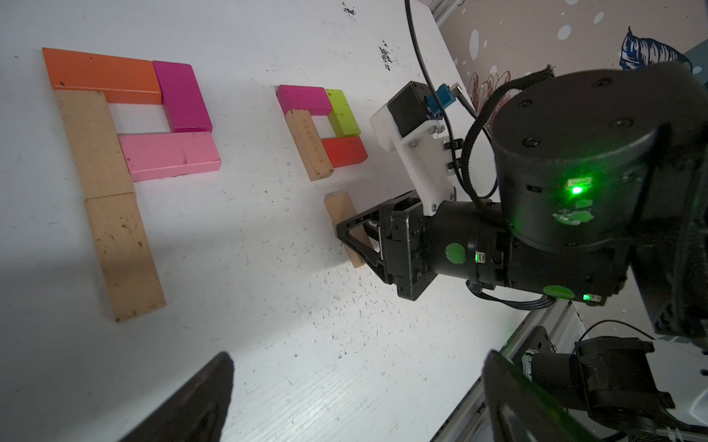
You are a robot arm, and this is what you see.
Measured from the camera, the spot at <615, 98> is 10.3 cm away.
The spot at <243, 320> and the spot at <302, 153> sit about 16.3 cm from each other.
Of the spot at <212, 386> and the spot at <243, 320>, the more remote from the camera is the spot at <243, 320>.
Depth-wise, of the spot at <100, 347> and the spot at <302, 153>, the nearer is the spot at <100, 347>.
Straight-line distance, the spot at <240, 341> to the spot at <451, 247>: 17.1 cm.
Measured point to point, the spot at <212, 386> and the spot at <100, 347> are 12.9 cm apart.
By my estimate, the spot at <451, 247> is 18.7 cm from the camera.
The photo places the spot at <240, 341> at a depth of 19.7 cm.
